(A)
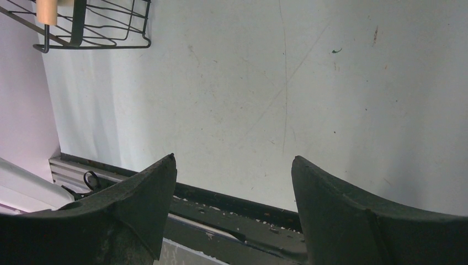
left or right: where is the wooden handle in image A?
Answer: left
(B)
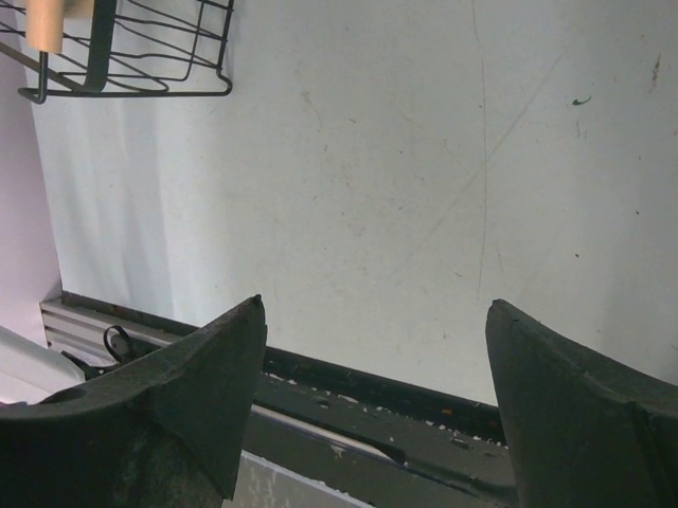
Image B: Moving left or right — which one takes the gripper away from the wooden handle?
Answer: right
